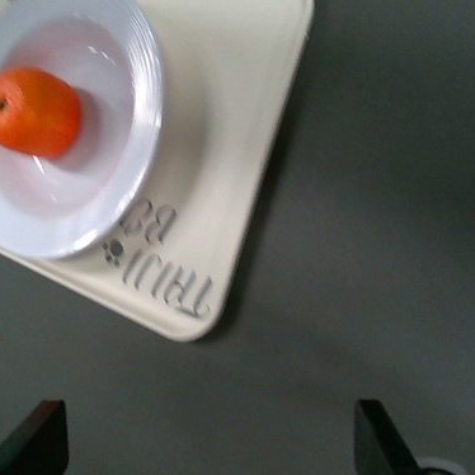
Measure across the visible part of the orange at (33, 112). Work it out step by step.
Actual size ≈ 6.5 cm
Edge pixels: (20, 152), (47, 72)
Size in the image = √((47 − 20)² + (152 − 72)²) = 84 px
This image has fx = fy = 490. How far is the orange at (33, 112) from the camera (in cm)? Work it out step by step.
Depth = focal length × actual size / size in the image = 490 × 6.5 / 84 = 37.9 cm
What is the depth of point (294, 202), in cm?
32.3
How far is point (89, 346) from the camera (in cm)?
39.4
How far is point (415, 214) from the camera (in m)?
0.289
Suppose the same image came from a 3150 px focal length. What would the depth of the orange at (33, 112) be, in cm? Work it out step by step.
Depth = focal length × actual size / size in the image = 3150 × 6.5 / 84 = 243.8 cm
